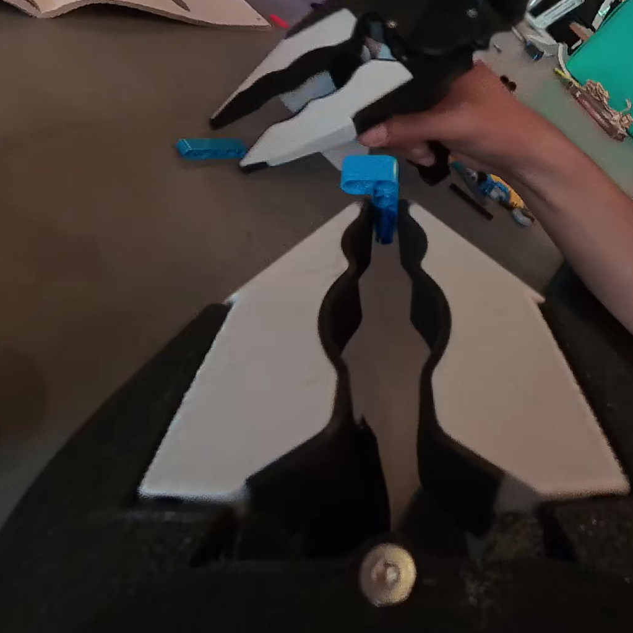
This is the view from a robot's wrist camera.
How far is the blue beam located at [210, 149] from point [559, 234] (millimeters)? 256 millimeters.
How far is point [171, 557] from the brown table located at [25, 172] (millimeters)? 194 millimeters.
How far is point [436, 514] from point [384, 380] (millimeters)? 64 millimeters.
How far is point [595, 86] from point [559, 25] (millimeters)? 1710 millimeters.
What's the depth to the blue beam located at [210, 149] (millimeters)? 261 millimeters.
